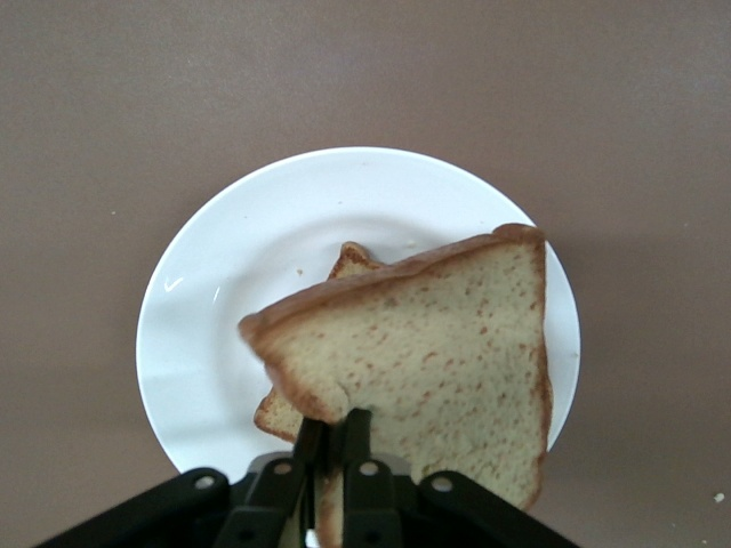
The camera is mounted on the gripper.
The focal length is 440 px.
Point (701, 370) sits 26.9 centimetres from the camera.
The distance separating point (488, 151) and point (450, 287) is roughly 10.8 centimetres.
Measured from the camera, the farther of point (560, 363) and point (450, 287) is point (560, 363).
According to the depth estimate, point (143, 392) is 22.7 centimetres from the camera.
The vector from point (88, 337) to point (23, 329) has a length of 3.6 centimetres.
